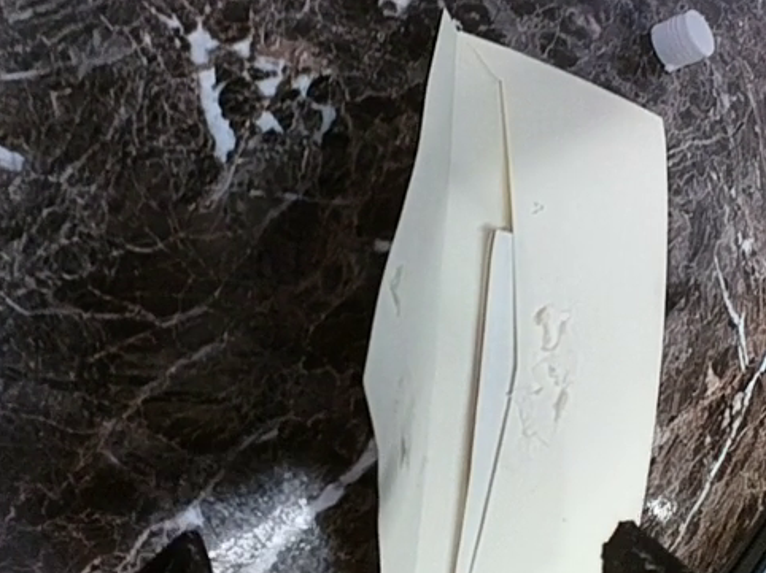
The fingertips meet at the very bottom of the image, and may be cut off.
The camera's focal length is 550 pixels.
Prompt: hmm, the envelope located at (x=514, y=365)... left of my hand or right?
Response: right

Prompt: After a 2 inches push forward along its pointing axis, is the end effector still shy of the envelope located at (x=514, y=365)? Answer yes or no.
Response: yes

